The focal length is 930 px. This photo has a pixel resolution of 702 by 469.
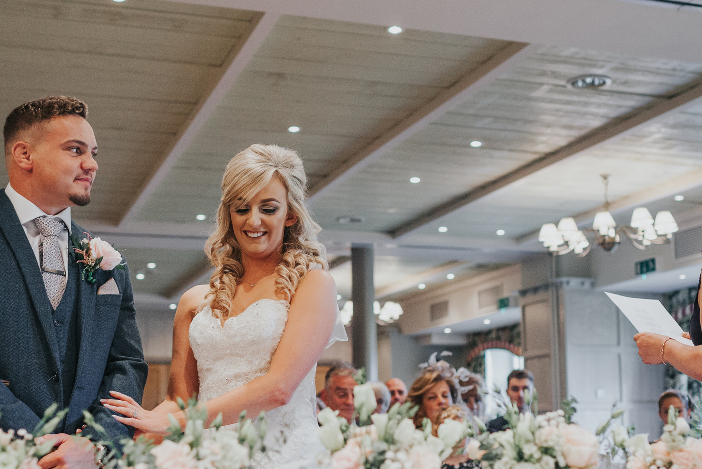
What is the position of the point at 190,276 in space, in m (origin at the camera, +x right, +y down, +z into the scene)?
(-2.59, 0.68, 15.00)

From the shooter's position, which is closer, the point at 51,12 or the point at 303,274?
the point at 303,274

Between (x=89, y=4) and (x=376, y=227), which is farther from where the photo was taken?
(x=376, y=227)

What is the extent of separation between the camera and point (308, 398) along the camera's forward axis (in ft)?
7.92

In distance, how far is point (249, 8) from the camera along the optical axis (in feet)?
16.5

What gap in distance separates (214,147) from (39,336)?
6.17 m

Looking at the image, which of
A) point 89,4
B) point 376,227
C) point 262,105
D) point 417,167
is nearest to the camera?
point 89,4

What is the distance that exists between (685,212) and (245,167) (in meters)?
9.54

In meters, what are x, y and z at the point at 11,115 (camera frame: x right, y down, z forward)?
(-0.87, -0.30, 2.40)

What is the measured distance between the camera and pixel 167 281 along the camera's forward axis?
51.5 ft

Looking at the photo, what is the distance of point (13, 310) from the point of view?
2.16 metres

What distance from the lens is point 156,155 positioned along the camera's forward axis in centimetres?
843

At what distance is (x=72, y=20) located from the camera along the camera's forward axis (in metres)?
5.71

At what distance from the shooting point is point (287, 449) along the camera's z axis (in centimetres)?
231

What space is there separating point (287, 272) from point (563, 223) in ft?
24.2

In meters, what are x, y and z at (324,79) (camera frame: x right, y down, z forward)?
(-0.19, -1.10, 6.71)

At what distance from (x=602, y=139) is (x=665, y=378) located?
610cm

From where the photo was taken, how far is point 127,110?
7277 millimetres

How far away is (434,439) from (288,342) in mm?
698

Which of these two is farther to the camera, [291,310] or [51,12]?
[51,12]

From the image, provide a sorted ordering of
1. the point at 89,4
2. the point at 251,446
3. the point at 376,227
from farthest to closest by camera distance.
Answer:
the point at 376,227
the point at 89,4
the point at 251,446

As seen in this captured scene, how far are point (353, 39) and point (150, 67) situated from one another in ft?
4.80

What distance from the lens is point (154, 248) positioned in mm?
12121
